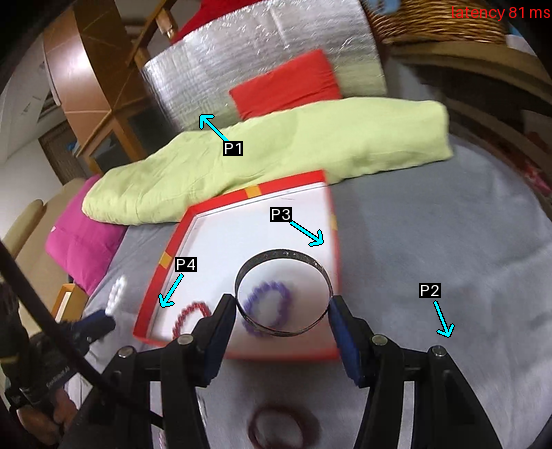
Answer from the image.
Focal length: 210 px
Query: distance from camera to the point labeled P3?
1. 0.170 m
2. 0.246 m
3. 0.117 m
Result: 2.
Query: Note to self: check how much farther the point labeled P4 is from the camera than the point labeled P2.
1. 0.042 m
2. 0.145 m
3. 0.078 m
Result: 2.
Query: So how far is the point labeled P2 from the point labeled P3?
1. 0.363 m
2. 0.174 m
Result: 2.
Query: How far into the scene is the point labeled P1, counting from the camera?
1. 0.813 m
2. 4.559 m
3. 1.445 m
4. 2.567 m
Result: 1.
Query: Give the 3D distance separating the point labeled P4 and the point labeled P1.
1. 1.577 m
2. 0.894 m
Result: 2.
